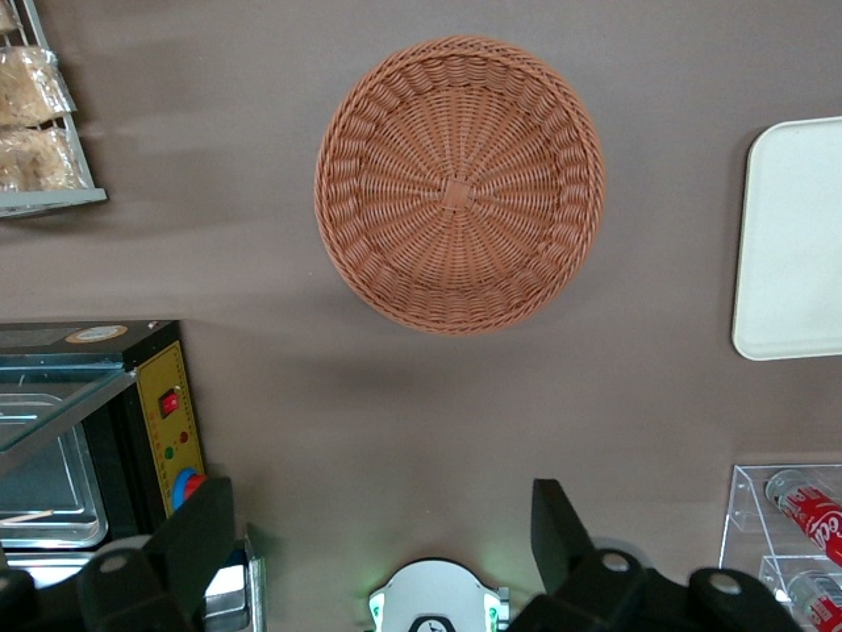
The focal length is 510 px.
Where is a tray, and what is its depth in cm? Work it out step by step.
Position in the image: (787, 310)
Opposite edges: (787, 123), (787, 357)
Apparent size = 357 - 123 = 234 px
Actual size ≈ 26.5 cm
Depth = focal length * actual size / apparent size = 510 * 26.5 / 234 = 57.8 cm
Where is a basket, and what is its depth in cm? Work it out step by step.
Position in the image: (461, 183)
Opposite edges: (459, 37), (459, 333)
Apparent size = 333 - 37 = 296 px
Actual size ≈ 29.0 cm
Depth = focal length * actual size / apparent size = 510 * 29.0 / 296 = 50.0 cm
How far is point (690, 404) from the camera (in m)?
0.63
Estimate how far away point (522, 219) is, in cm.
55.8
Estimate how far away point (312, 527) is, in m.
0.71
